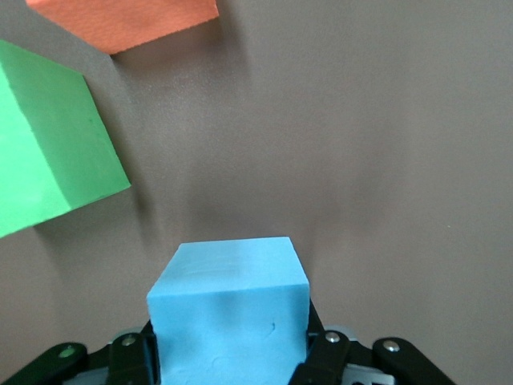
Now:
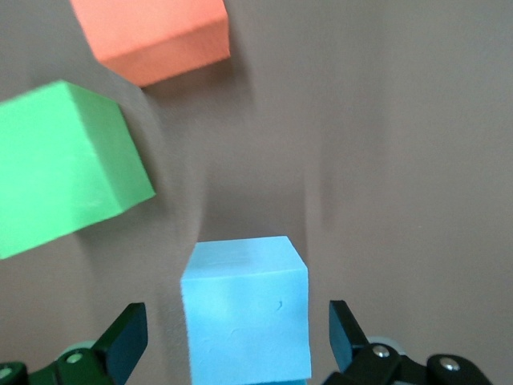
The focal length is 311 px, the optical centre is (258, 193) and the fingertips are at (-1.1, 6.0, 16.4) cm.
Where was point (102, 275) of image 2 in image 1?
[71, 281]
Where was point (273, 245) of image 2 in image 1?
[271, 249]
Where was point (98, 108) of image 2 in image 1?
[47, 77]
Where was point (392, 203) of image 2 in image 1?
[415, 198]
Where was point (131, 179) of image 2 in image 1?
[93, 167]
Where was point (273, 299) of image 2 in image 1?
[264, 320]
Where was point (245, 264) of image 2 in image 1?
[232, 274]
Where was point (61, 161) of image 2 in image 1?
out of view
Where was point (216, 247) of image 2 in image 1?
[202, 250]
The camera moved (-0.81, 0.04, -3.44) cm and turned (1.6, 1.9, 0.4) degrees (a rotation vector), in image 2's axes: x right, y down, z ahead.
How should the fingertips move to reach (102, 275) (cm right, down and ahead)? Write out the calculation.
In image 1: (71, 281)
Lens distortion: small
Corrected for the turn = (71, 281) rotated by (-1.6, -1.9, -0.4) degrees = (56, 294)
Parallax in x = 56 - 102 = -46 px
Pixels from centre = 56 - 258 = -202 px
Depth = (focal length * move right - pixels from centre * move ahead) / parallax = (311 * (-0.81) - (-202) * (-3.44)) / (-46) = (-251.91 - 694.88) / (-46) = -946.79 / (-46) = 20.6 cm
Right of the camera = (x - centre x) * depth / focal length = (102 - 258) * 20.6 / 311 = -10.3 cm
Down from the camera = (y - centre y) * depth / focal length = (275 - 193) * 20.6 / 311 = 5.4 cm
Offset = (right, down, depth) - fingertips = (-10.3, 5.4, 20.6) - (-1.1, 6.0, 16.4) = (-9.2, -0.6, 4.2) cm
Would the fingertips close on that exact spot? no
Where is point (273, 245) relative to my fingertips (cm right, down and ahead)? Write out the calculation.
In image 1: (271, 249)
Lens distortion: small
Corrected for the turn = (271, 249) rotated by (-1.6, -1.9, -0.4) degrees = (261, 258)
Parallax in y = 258 - 245 = 13 px
Pixels from centre = 258 - 193 = 65 px
Depth = (focal length * move down - pixels from centre * move ahead) / parallax = (311 * 0.04 - 65 * (-3.44)) / 13 = (12.44 - (-223.6)) / 13 = 236.04 / 13 = 18.2 cm
Right of the camera = (x - centre x) * depth / focal length = (273 - 258) * 18.2 / 311 = 0.9 cm
Down from the camera = (y - centre y) * depth / focal length = (245 - 193) * 18.2 / 311 = 3.0 cm
Offset = (right, down, depth) - fingertips = (0.9, 3.0, 18.2) - (-1.1, 6.0, 16.4) = (2.0, -3.0, 1.8) cm
Would the fingertips close on that exact spot? no
